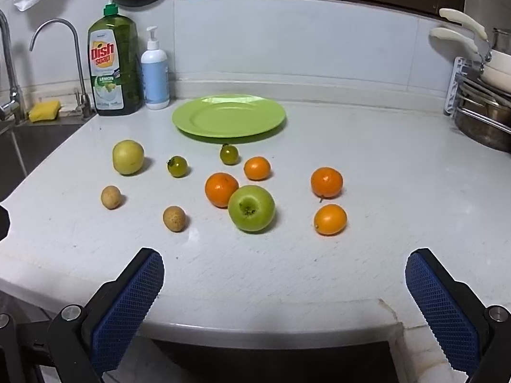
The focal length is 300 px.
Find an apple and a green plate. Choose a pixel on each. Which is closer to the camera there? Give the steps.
Apple: pixel (252, 205), depth ≈ 29.6 cm
Green plate: pixel (223, 116), depth ≈ 57.7 cm
Comparison: 29.6 < 57.7
Closer to the camera: apple
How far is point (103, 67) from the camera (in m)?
0.519
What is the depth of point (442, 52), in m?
0.652
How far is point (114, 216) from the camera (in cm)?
31.0
